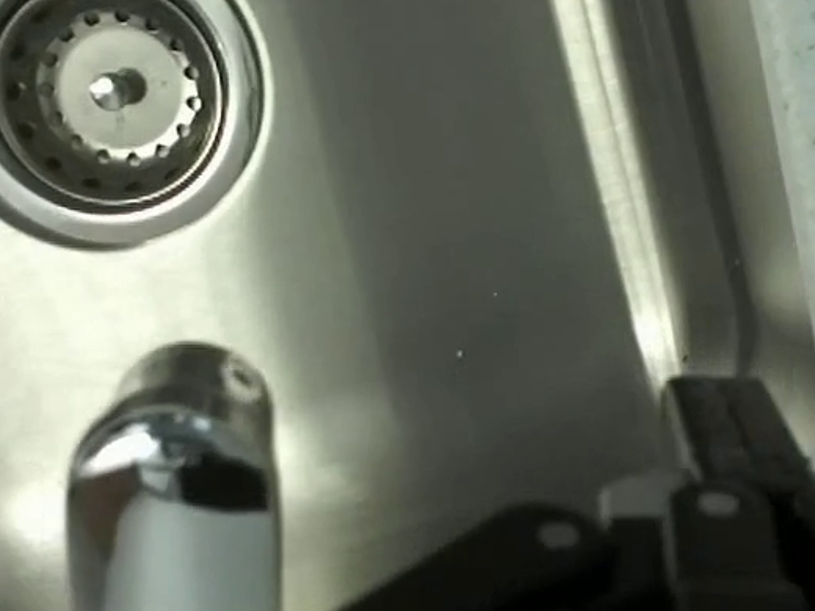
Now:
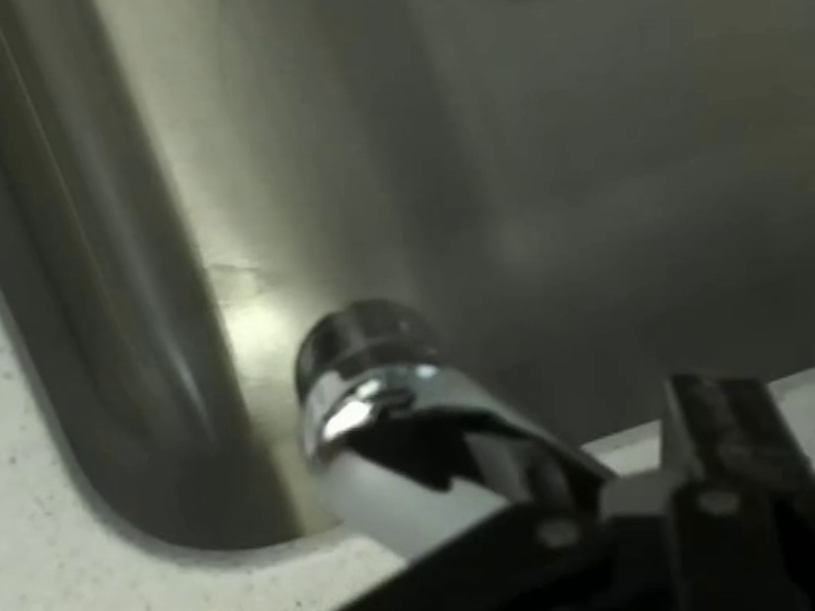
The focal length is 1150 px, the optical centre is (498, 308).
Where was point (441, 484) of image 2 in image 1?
moved
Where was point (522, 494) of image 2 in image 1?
on the gripper
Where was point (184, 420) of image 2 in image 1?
out of view
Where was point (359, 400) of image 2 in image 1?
moved
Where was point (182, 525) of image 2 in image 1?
out of view
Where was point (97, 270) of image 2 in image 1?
out of view
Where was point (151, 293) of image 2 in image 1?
out of view
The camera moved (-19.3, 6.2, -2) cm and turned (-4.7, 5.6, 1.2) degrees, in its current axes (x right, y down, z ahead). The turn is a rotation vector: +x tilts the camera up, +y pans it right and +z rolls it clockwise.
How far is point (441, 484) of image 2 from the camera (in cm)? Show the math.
Same point in image 1: it moved, so can't triangulate
Depth ≈ 14.4 cm
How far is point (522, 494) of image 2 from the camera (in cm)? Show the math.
Same point in image 1: it moves with the camera, so can't triangulate
Depth ≈ 14.2 cm
